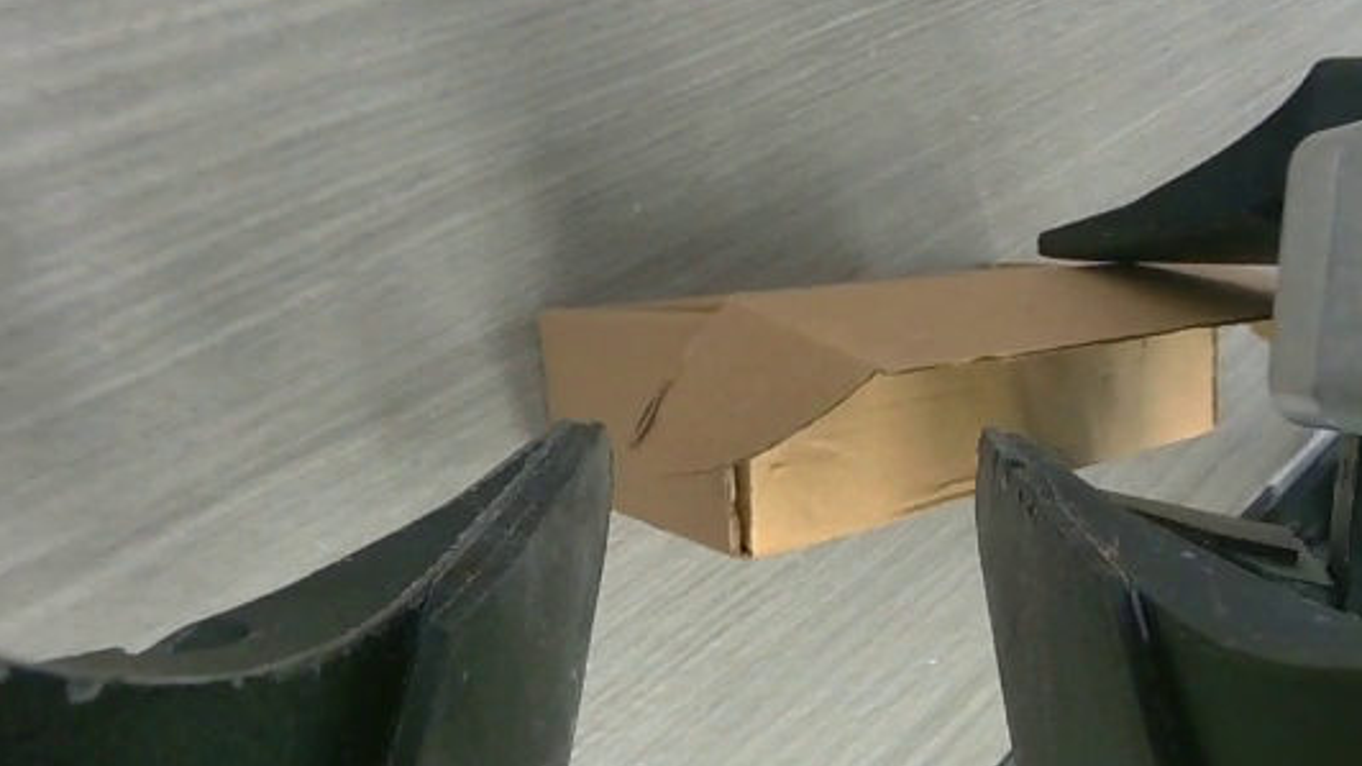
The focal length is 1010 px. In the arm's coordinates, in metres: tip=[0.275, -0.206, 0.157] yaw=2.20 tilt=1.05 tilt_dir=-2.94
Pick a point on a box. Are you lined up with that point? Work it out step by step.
Box: at (787, 418)
Spot straight below the gripper: (473, 404)
Gap right in the picture: about 0.021 m
Gap up in the picture: about 0.002 m
Picture right, in the arm's axes = (cos(yaw), sin(yaw)) = (cos(2.20), sin(2.20)) = (-0.589, 0.808)
Picture up, in the arm's axes = (-sin(yaw), cos(yaw)) = (-0.808, -0.589)
Move = gap right * picture right + gap up * picture up = 0.021 * (-0.589, 0.808) + 0.002 * (-0.808, -0.589) = (-0.014, 0.016) m
Goal = tip + move = (0.275, -0.206) + (-0.014, 0.016) = (0.261, -0.190) m
Distance to move = sqrt((-0.014)^2 + 0.016^2) = 0.021 m
Lined up (within 0.02 m)? 0.021 >= 0.02, so no
